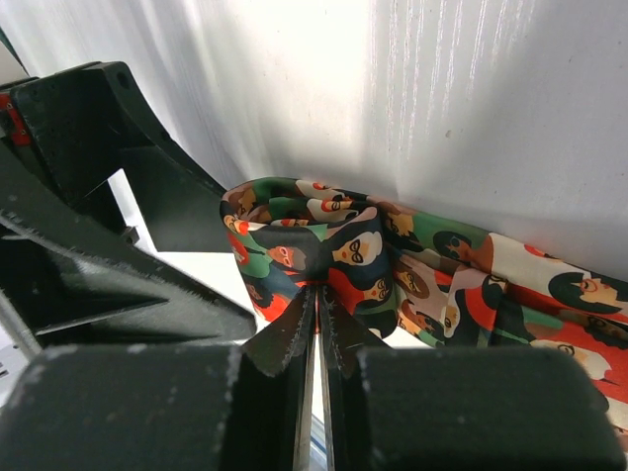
Q1. From the camera's point of view, is the point at [499, 279] more than 0.2 m away?
A1. no

Q2. Along the viewing direction, how far away is the point at [202, 102], in m? Answer in a sentence.
A2. The point at [202, 102] is at a depth of 0.205 m.

Q3. which is deeper the point at [152, 82] or the point at [593, 131]
Answer in a sentence.
A3. In this photo, of the point at [152, 82] and the point at [593, 131], the more distant one is the point at [152, 82].

Q4. Need the farther of the point at [40, 273] and the point at [485, 124] from the camera. Answer in a sentence.
A4. In terms of distance to the camera, between the point at [40, 273] and the point at [485, 124] the larger belongs to the point at [40, 273].

Q5. Work out how far the point at [536, 186] is from the camera's viewpoint. Use m. Answer in a sentence.
A5. The depth of the point at [536, 186] is 0.100 m.

Q6. Length of the straight line joining the point at [593, 131] and the point at [485, 124], in m? Answer in a sentence.
A6. As the crow flies, the point at [593, 131] to the point at [485, 124] is 0.026 m.

Q7. how far away is the point at [40, 273] from the point at [499, 279]
Use m. Answer in a sentence.
A7. The real-world distance between the point at [499, 279] and the point at [40, 273] is approximately 0.161 m.

